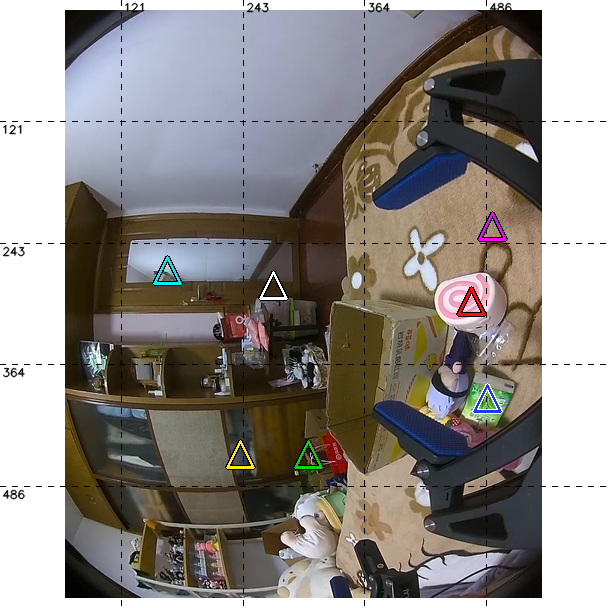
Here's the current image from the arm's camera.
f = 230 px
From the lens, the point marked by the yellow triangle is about 128.6 cm away.
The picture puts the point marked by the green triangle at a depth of 108.7 cm.
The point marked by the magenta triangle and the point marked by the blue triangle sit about 19.6 cm from each other.
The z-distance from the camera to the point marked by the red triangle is 18.5 cm.
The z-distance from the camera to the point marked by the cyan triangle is 171.0 cm.
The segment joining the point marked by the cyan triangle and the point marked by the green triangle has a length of 181.2 cm.
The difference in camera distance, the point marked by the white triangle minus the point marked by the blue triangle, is 184.9 cm.
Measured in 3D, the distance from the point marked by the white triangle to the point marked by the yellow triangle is 143.1 cm.
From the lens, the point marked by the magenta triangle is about 18.9 cm away.
